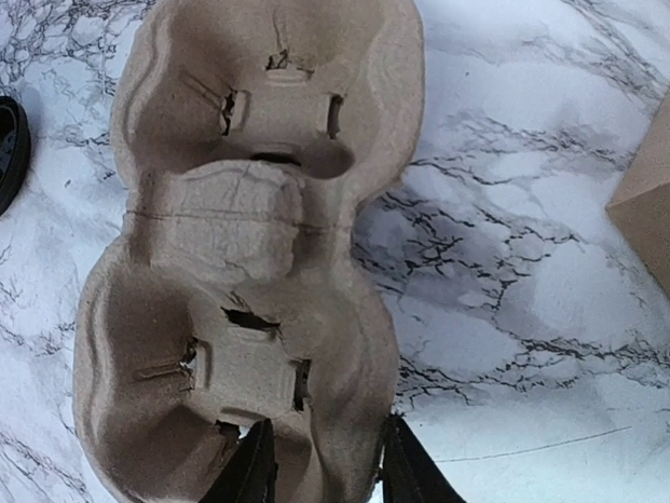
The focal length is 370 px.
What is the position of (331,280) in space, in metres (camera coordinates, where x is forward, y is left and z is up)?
(0.096, 0.001, -0.007)

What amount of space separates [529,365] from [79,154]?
251mm

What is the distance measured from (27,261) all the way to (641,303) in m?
0.332

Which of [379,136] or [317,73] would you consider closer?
[379,136]

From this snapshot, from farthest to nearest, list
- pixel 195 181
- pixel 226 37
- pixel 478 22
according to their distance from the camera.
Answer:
1. pixel 478 22
2. pixel 226 37
3. pixel 195 181

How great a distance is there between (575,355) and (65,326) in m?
0.253

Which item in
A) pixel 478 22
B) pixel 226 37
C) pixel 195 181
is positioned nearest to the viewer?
pixel 195 181

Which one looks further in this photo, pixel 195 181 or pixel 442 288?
pixel 442 288

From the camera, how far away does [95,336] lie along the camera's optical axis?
0.311 ft

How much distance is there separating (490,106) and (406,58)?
2.75 inches

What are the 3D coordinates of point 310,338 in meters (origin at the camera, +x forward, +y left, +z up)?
(0.125, 0.008, -0.030)

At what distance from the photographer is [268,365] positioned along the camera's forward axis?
131 millimetres

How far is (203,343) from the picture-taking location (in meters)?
0.132

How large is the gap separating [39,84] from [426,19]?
25.2 centimetres

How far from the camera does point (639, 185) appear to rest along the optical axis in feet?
0.394

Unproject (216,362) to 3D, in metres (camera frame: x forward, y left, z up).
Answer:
(0.132, 0.045, -0.042)

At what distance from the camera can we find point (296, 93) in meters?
0.148

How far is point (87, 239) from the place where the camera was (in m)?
0.164

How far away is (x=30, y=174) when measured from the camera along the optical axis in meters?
0.174

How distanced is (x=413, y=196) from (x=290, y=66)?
7.8 cm

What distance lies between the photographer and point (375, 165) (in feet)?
0.325

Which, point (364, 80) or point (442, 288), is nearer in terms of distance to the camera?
point (364, 80)

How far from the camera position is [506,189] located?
149 mm
